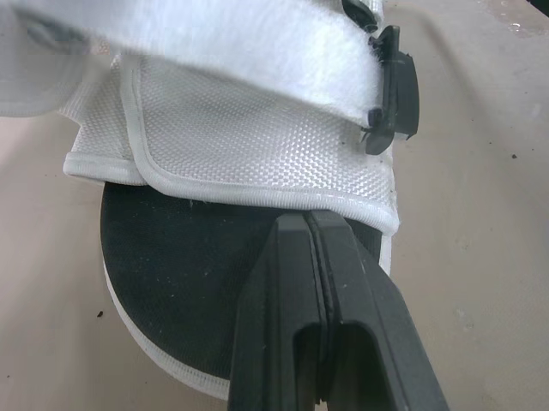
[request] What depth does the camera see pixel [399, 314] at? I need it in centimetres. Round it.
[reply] 6 centimetres
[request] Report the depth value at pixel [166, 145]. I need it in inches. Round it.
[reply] 4 inches
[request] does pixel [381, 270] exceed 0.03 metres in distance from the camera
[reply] Yes
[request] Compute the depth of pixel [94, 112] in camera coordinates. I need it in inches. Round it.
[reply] 4 inches
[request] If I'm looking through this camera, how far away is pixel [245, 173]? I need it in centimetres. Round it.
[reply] 10 centimetres
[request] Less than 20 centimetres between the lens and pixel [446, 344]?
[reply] Yes
